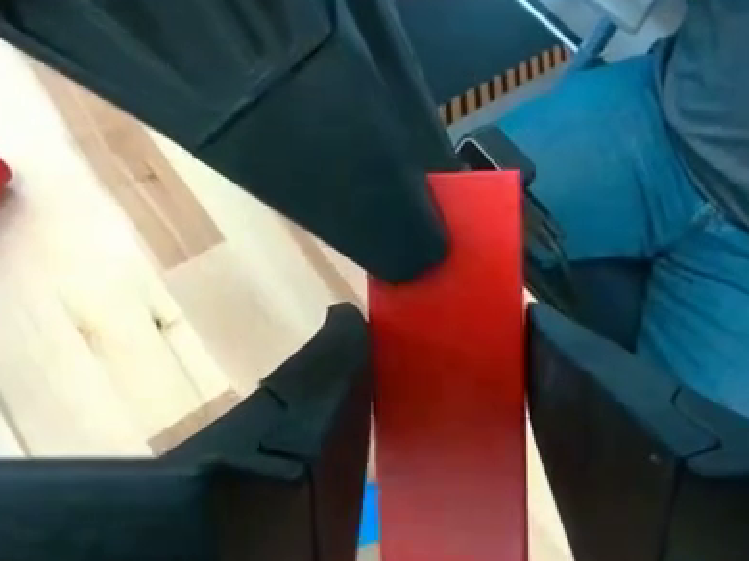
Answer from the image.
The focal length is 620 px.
At what distance from the camera does the long red block at pixel (448, 317) appear? Report lengths in m. Number only.
0.098
